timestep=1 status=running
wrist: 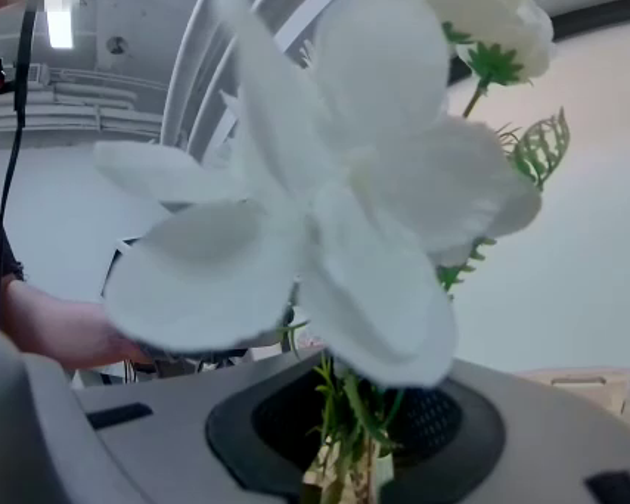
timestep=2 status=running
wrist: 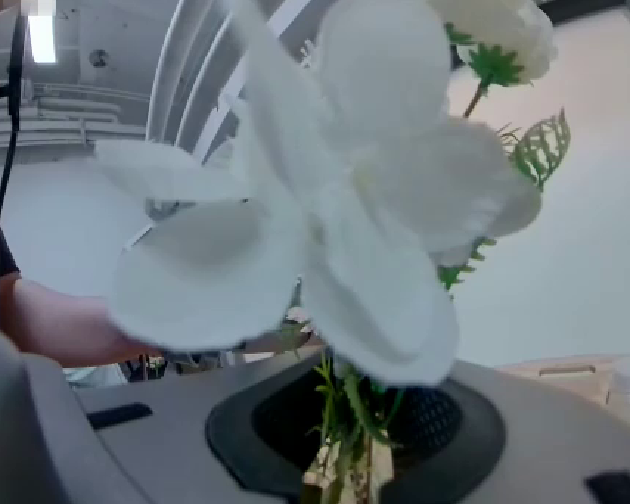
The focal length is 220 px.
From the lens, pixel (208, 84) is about 90.8 cm away.
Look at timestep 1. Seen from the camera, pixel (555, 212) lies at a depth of 45.2 cm.
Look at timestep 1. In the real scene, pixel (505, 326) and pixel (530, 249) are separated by 27.6 cm, point to point.
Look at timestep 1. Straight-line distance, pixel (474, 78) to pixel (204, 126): 149.6 cm.
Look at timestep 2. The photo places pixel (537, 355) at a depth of 40.9 cm.
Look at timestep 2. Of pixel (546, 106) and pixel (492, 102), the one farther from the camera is pixel (492, 102).
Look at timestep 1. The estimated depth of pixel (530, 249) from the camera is 52.5 cm.
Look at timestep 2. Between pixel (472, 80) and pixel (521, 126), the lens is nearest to pixel (521, 126).
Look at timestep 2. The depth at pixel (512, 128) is 50.5 cm.
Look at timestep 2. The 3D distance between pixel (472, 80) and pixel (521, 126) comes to 27.0 cm.
